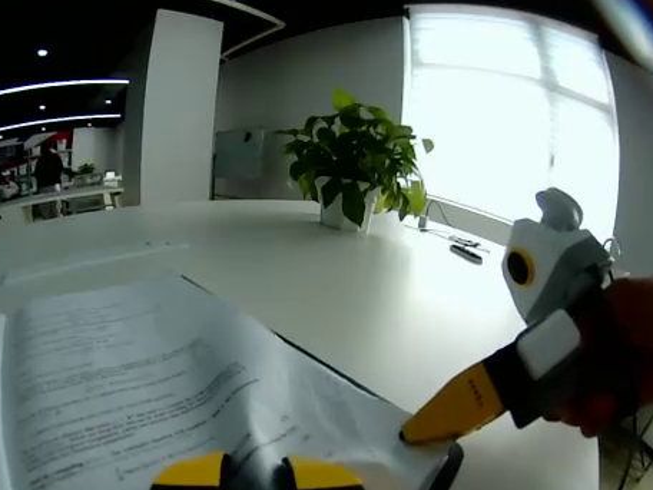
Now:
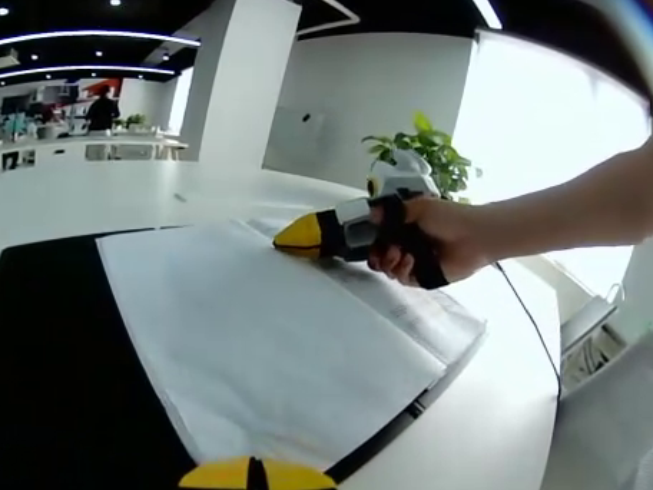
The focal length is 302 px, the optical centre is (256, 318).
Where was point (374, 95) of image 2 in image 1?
[312, 99]
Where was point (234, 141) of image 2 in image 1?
[174, 176]
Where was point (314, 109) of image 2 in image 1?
[253, 127]
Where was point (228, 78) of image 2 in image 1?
[157, 111]
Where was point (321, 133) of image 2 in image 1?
[264, 150]
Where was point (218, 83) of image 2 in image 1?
[147, 119]
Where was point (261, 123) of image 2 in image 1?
[200, 152]
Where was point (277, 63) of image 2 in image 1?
[206, 86]
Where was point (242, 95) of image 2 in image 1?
[175, 126]
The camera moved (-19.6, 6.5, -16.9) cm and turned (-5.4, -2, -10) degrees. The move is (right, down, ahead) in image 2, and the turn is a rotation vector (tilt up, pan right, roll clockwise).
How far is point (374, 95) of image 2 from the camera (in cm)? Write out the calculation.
In image 1: (312, 99)
Lens distortion: too large to triangulate
Estimated depth ≈ 227.2 cm
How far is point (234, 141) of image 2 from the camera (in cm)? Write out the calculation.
In image 1: (174, 176)
Lens distortion: too large to triangulate
Estimated depth ≈ 258.5 cm
